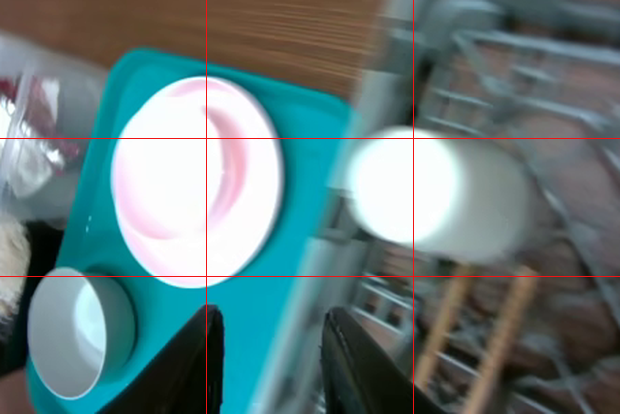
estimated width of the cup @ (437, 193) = 6 cm
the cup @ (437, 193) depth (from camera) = 20 cm
